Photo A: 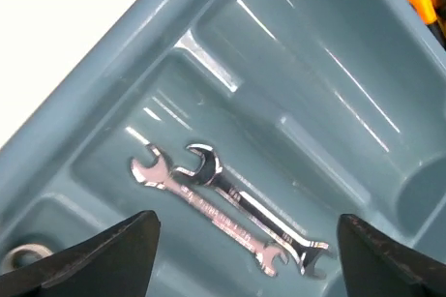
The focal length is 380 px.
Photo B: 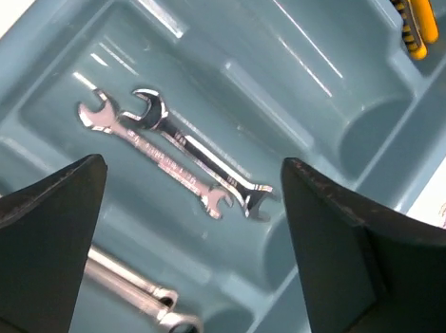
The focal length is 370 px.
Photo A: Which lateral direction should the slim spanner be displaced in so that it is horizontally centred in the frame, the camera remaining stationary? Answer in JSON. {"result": "right"}
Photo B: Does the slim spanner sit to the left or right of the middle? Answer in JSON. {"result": "left"}
